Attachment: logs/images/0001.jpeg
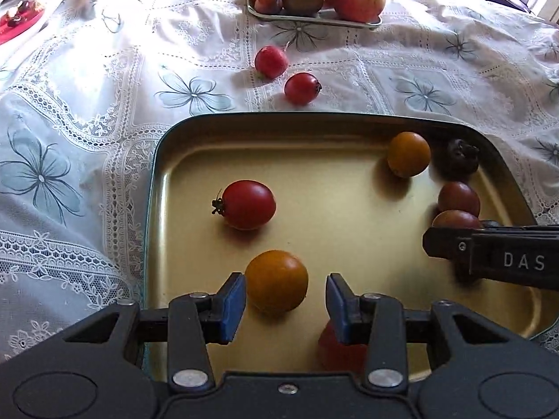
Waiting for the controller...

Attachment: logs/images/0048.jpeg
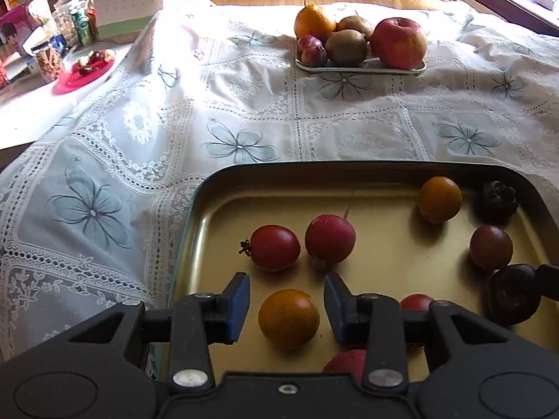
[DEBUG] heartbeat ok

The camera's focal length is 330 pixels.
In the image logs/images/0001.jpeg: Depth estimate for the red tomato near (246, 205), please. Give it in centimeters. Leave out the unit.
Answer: 21.7
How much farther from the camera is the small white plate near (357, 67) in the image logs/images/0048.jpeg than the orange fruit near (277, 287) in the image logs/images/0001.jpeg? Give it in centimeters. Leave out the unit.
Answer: 25.4
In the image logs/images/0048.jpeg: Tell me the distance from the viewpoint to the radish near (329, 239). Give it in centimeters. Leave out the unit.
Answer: 23.3
